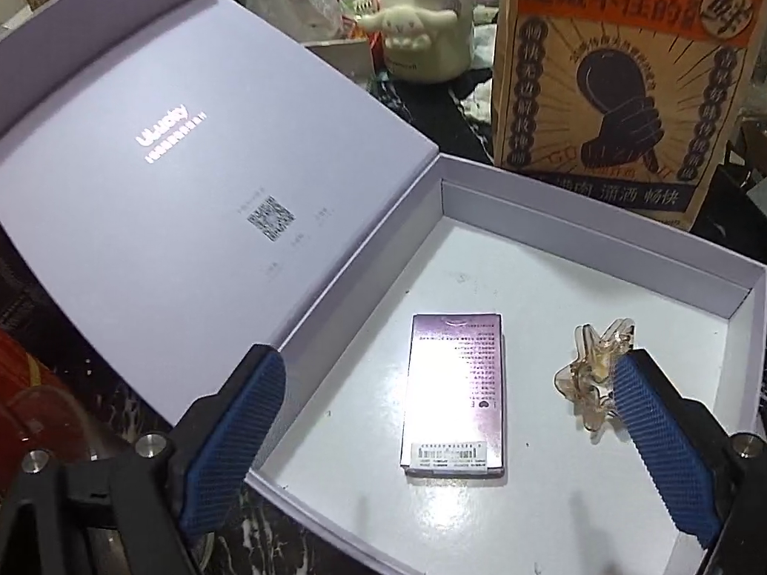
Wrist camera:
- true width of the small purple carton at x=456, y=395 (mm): 51
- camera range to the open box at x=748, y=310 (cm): 22.4
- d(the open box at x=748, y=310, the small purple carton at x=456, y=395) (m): 0.177
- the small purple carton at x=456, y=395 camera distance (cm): 22.0
